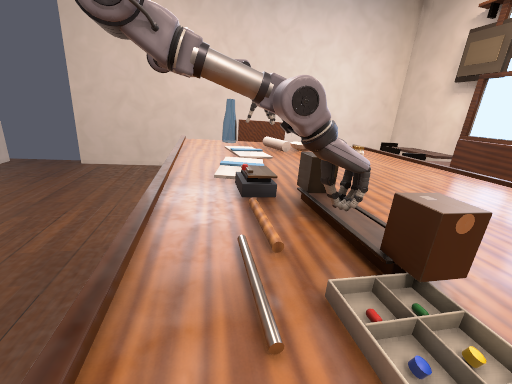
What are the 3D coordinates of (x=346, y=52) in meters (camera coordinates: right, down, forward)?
(1.688, -2.601, 4.566)

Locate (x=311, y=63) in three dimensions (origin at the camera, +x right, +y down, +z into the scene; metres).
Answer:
(1.019, -2.360, 4.496)

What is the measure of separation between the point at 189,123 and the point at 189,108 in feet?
0.836

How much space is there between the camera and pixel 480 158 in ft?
6.087

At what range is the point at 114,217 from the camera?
2363mm

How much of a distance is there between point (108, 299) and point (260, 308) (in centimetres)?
17.5

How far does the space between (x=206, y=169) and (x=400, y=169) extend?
1.001 meters

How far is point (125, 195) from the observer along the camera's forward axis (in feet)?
9.638

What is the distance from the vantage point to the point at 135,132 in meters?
4.242

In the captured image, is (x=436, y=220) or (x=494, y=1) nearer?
(x=436, y=220)

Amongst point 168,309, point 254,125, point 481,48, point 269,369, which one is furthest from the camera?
point 481,48

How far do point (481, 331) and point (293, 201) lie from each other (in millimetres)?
455

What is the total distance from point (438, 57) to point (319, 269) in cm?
555.5

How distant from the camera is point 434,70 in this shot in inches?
171.42

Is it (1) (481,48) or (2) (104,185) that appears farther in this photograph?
(1) (481,48)

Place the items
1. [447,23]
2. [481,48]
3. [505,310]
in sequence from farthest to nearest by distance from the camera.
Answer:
[447,23] > [481,48] > [505,310]

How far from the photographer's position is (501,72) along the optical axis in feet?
10.728

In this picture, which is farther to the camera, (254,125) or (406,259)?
(254,125)

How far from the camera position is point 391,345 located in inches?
10.23

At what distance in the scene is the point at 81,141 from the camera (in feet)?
13.491

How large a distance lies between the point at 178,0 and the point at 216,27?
0.652 metres

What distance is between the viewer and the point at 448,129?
4105mm

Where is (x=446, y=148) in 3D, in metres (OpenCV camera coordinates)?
(3.219, -0.735, 4.137)
